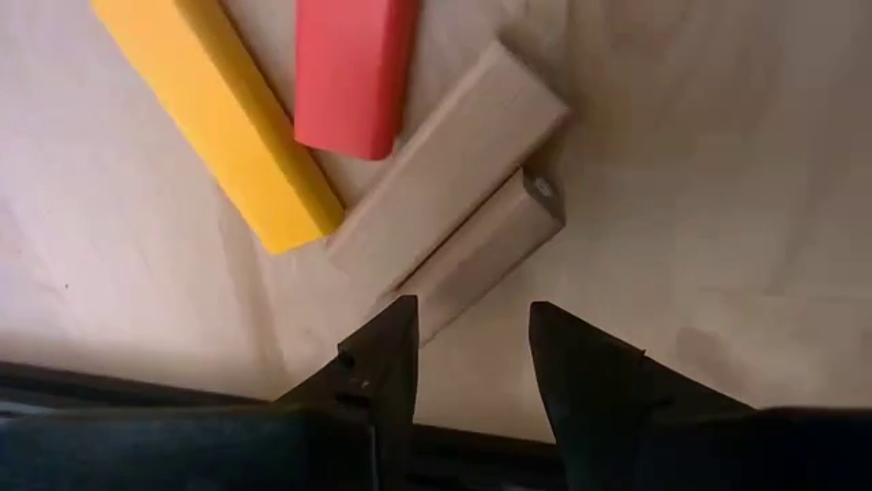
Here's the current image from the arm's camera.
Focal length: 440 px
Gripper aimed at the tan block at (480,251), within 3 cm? yes
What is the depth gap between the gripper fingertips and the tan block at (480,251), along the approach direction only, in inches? 0.6
